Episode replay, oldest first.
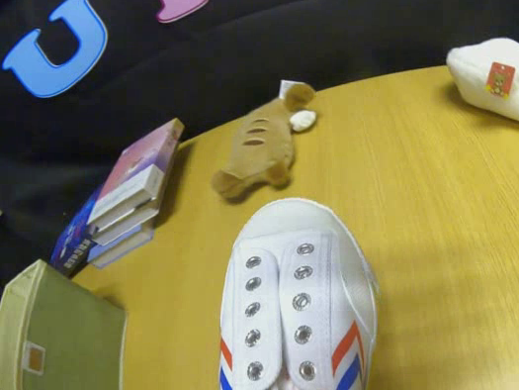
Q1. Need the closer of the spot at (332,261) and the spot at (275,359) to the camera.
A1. The spot at (275,359), I think.

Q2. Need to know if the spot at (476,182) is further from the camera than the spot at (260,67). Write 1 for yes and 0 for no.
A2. 0

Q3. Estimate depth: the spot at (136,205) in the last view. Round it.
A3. The depth is 52 centimetres.

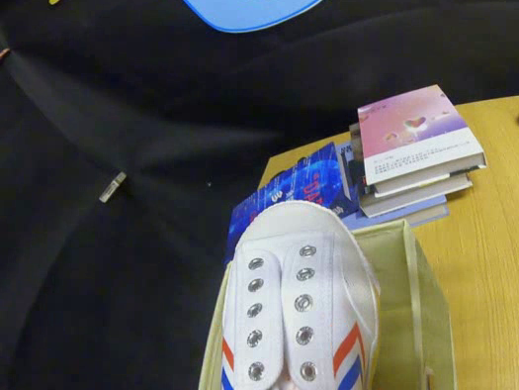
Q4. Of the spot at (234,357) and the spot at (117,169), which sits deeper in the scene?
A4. The spot at (117,169) is farther.

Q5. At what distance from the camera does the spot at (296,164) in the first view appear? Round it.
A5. The spot at (296,164) in the first view sits about 49 centimetres away.

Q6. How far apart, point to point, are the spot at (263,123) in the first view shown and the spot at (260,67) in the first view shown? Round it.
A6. They're about 26 centimetres apart.

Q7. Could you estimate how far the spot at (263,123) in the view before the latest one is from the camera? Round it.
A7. 51 centimetres from the camera.

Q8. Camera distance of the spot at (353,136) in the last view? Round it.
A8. 58 centimetres.

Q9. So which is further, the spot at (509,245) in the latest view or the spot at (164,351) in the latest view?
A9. The spot at (164,351) in the latest view, I'd say.

